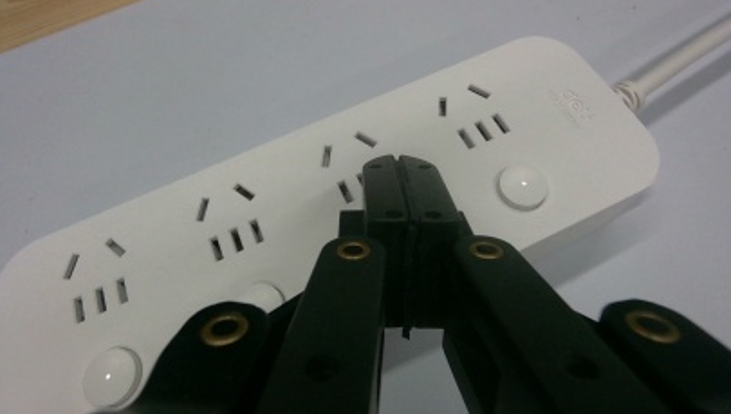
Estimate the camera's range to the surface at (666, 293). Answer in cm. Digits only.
13.0
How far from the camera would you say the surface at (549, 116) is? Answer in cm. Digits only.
12.5
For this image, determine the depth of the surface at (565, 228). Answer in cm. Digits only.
11.1
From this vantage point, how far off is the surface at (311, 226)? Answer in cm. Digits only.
11.6
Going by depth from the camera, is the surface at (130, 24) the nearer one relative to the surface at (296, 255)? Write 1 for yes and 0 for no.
0
